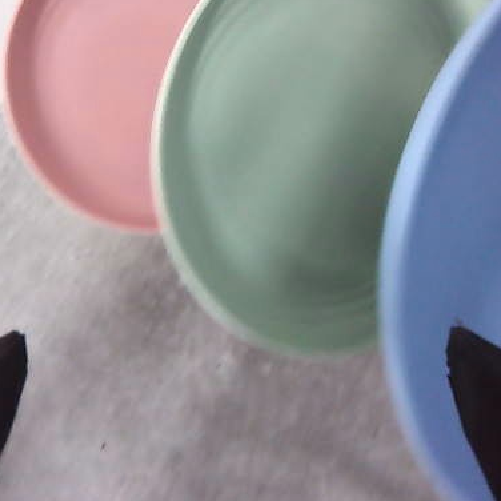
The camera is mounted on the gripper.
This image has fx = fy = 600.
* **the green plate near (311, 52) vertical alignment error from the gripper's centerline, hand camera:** 0.04 meters up
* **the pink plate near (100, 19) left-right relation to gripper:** left
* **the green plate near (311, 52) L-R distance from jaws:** 0.03 meters to the right
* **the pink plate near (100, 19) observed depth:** 0.39 meters
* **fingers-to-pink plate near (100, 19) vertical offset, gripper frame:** 0.04 meters up
